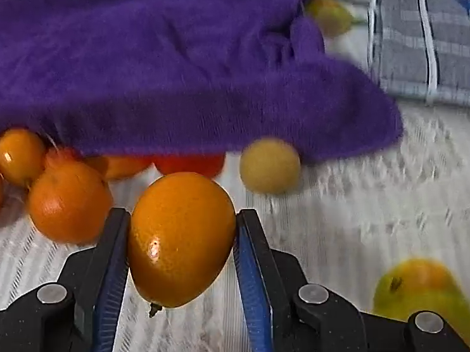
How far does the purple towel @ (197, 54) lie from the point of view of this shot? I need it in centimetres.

Approximately 26.8 centimetres

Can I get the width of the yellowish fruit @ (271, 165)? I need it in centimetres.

Approximately 2.7 centimetres

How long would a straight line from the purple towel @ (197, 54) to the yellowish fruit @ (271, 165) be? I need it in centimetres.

Approximately 12.2 centimetres

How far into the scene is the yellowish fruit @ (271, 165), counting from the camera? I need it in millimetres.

Approximately 169 millimetres

